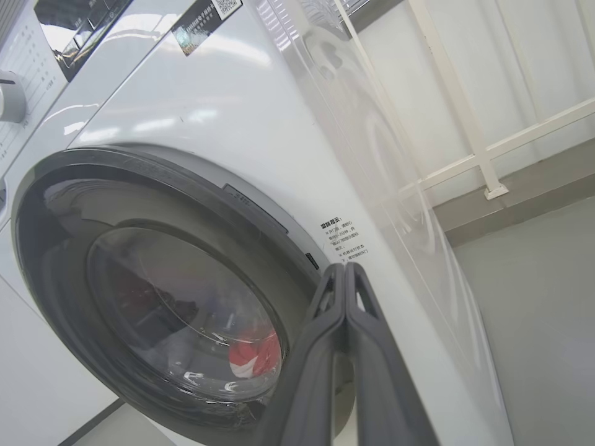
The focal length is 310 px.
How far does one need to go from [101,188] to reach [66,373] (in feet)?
5.730

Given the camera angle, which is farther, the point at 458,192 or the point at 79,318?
the point at 458,192

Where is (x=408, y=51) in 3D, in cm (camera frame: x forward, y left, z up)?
(106.7, -38.9, 60.3)

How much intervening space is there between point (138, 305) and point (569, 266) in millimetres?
961

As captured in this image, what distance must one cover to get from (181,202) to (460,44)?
1.132 meters

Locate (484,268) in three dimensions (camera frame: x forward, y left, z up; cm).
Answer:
(87.1, -57.5, -13.8)

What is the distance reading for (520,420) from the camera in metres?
0.457

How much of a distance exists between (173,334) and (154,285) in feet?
0.314

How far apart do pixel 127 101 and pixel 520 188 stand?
118.1 cm

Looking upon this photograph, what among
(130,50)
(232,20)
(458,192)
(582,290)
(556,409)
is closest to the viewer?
(232,20)

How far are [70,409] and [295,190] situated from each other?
2010 mm

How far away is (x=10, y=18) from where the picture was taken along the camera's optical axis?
342mm

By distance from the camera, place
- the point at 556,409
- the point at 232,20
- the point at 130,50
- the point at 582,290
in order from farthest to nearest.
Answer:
the point at 582,290
the point at 556,409
the point at 130,50
the point at 232,20

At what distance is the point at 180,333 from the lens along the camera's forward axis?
1.850ft

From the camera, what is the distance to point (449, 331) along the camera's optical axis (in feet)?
1.119

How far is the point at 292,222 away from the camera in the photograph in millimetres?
302

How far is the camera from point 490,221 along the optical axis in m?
0.987

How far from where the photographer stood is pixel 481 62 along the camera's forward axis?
39.12 inches

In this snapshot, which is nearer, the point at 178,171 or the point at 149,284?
the point at 178,171

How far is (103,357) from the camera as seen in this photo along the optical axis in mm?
507

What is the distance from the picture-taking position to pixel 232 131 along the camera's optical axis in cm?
29.0

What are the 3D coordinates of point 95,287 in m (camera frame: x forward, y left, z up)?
(0.472, 0.295, -0.096)

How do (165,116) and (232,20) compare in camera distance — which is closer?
(232,20)
